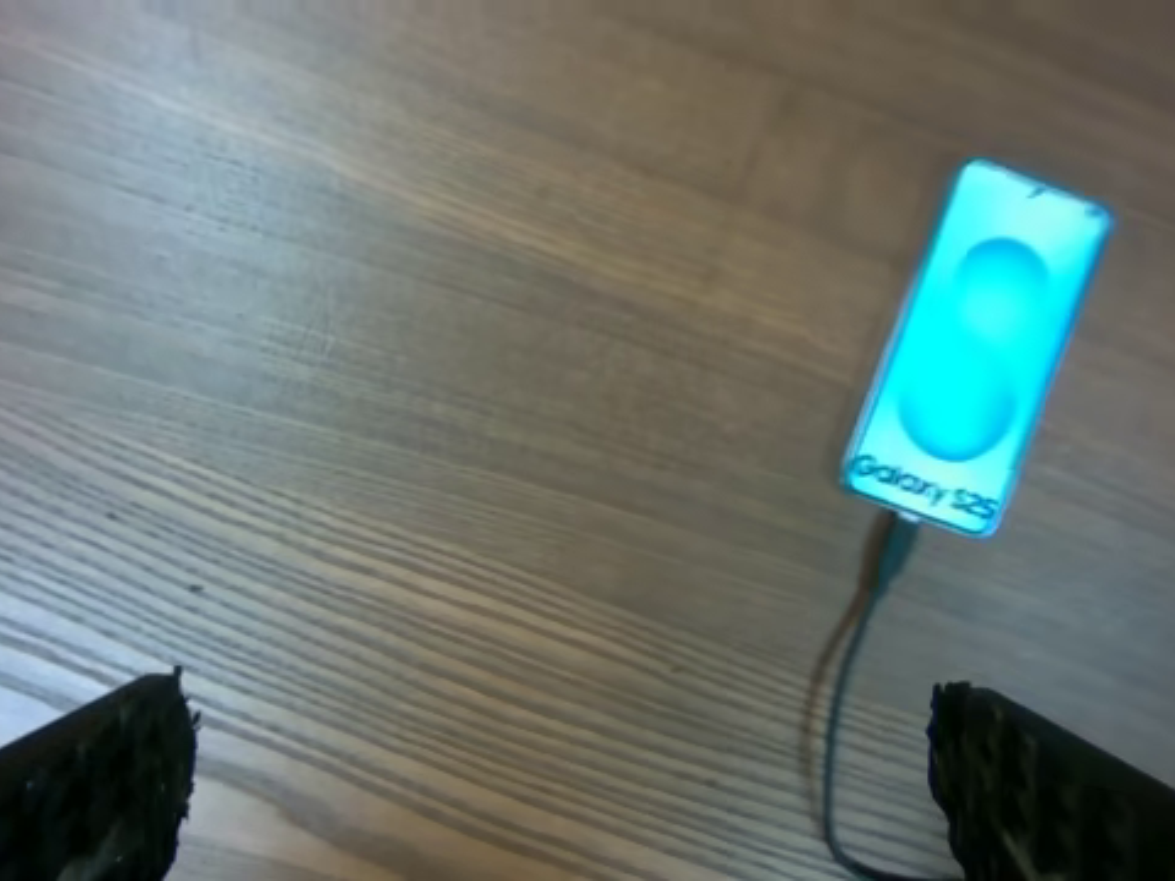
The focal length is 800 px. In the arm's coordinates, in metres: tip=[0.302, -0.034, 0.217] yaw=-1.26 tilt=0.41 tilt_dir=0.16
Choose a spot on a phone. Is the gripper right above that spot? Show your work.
Phone: at (970, 363)
Spot straight below the gripper: (535, 492)
Offset right in the picture ≈ 0.180 m
Offset up in the picture ≈ 0.056 m
Picture right, in the arm's axes = (cos(yaw), sin(yaw)) = (cos(-1.26), sin(-1.26)) = (0.306, -0.952)
Picture up, in the arm's axes = (-sin(yaw), cos(yaw)) = (0.952, 0.306)
Move = offset right · picture right + offset up · picture up = 0.180 · (0.306, -0.952) + 0.056 · (0.952, 0.306) = (0.108, -0.154) m
Target = tip + move = (0.302, -0.034) + (0.108, -0.154) = (0.410, -0.188) m
Length of the move = √(0.108² + (-0.154)²) = 0.188 m
Lined up (within 0.02 m)? 0.188 ≥ 0.02, so no
